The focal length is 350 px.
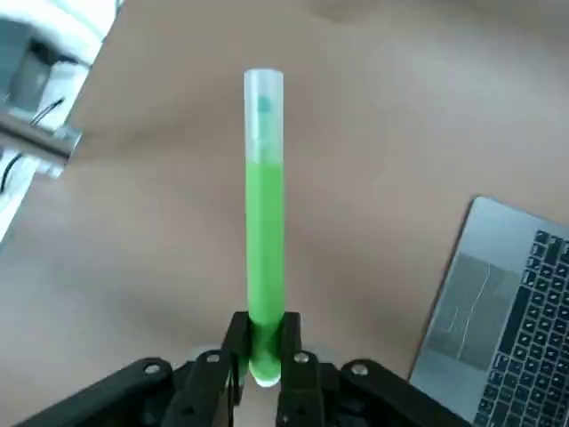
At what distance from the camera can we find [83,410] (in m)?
0.085

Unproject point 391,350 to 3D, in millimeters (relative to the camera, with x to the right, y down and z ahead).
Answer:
(143, 178, 464)

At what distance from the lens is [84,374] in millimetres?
483

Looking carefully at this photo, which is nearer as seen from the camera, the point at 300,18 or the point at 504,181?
the point at 504,181

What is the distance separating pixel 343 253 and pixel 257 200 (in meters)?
0.364

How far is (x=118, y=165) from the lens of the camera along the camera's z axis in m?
0.513

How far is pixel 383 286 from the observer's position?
47.3 cm

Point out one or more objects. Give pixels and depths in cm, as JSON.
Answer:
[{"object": "green pen", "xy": [264, 222], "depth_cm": 13.4}]

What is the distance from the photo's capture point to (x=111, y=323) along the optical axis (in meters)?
0.489

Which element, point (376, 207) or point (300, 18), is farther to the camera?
point (300, 18)

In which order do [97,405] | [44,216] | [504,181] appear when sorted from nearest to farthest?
[97,405], [504,181], [44,216]

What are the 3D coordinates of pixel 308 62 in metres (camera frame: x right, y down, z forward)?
(0.033, -0.233, 0.514)

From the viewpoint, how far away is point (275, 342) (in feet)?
0.467

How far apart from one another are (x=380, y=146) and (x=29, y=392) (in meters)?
0.610

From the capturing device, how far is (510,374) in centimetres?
44.8

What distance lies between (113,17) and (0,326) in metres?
0.500

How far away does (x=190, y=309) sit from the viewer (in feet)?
1.591

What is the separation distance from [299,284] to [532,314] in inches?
12.34
